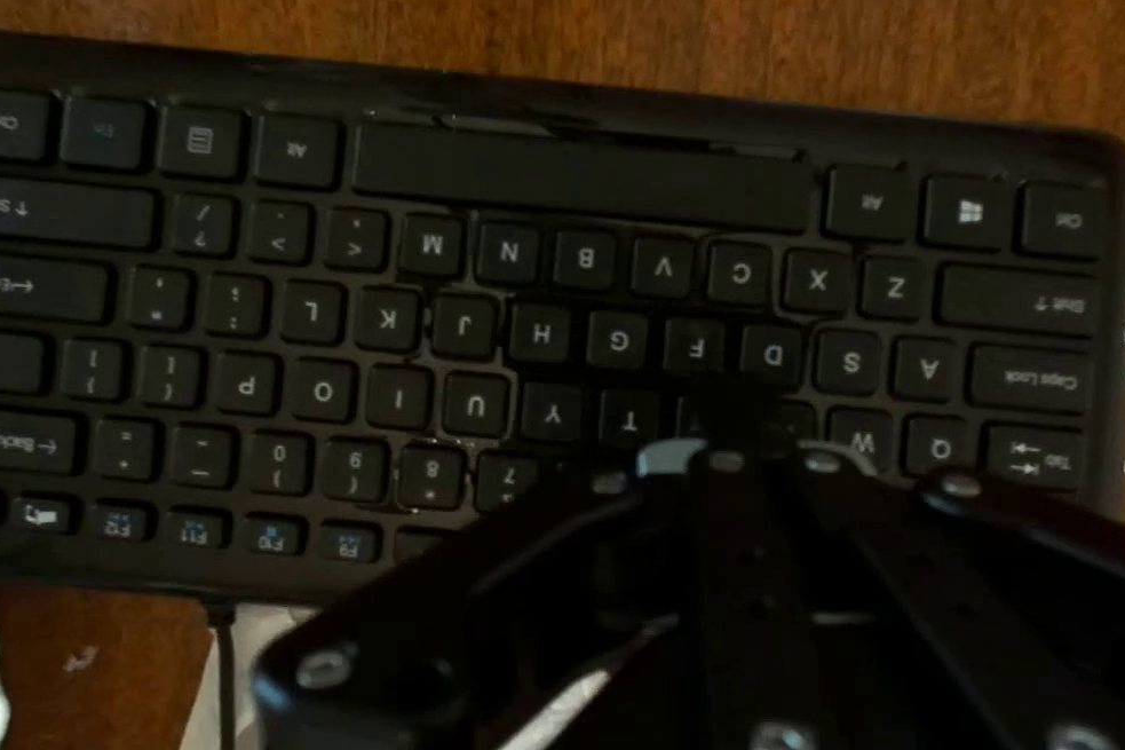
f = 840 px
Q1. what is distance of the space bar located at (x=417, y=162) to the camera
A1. 20.5 cm

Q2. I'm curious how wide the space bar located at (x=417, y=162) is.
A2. 1.7 cm

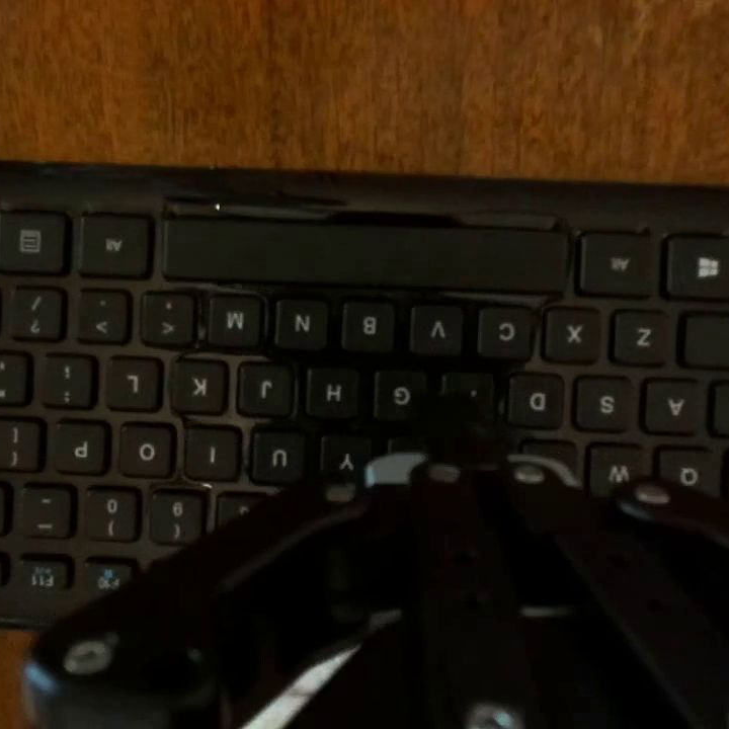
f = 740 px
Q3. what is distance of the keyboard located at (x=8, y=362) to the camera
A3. 21.1 cm

